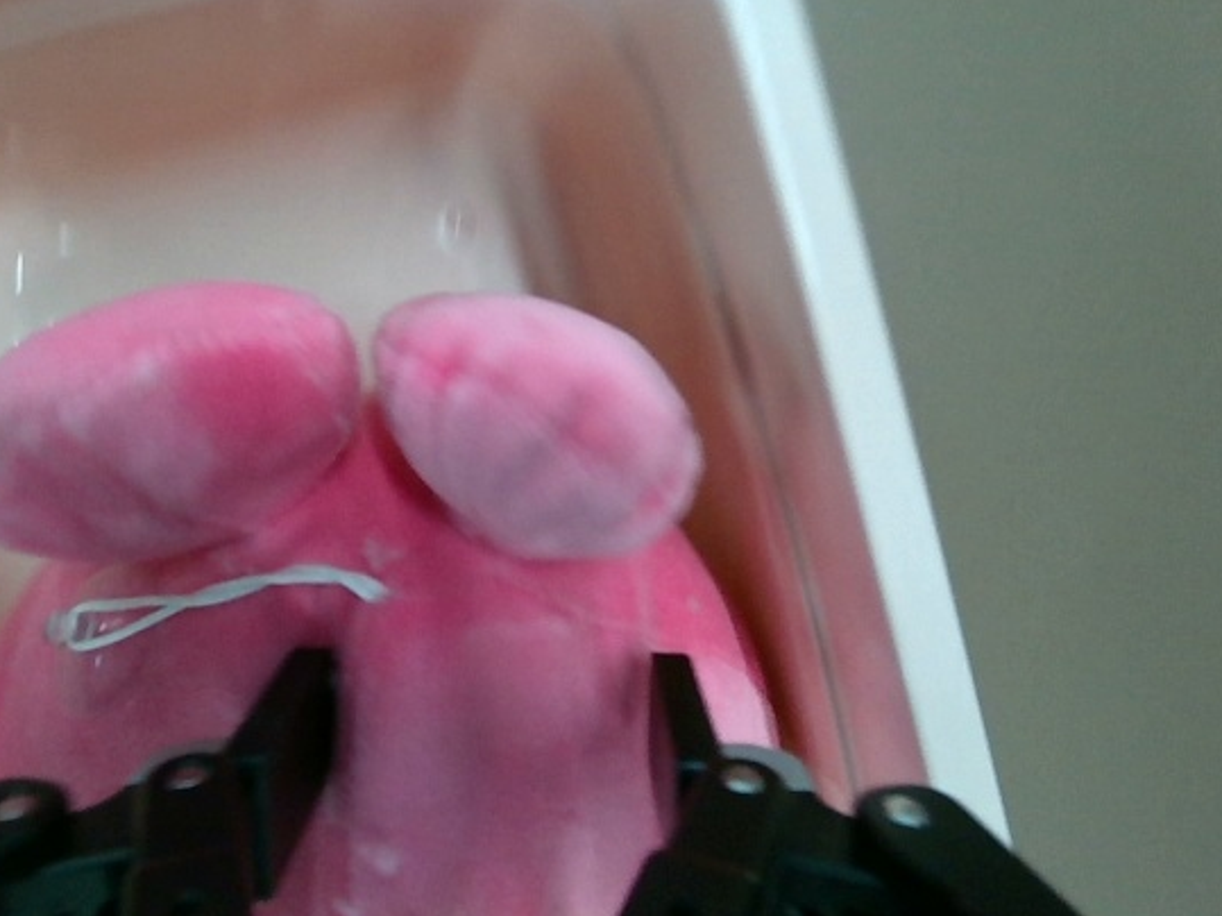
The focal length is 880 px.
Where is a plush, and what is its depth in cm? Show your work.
Position in the image: (461, 524)
Endpoints: (22, 600), (725, 604)
Size in the image = sqrt((725 - 22)^2 + (604 - 600)^2) = 703 px
Physical size: about 13.8 cm
Depth = focal length * physical size / size in the image = 880 * 13.8 / 703 = 17.3 cm
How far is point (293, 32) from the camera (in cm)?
22.4
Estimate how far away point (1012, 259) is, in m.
0.28
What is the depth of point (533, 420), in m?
0.15
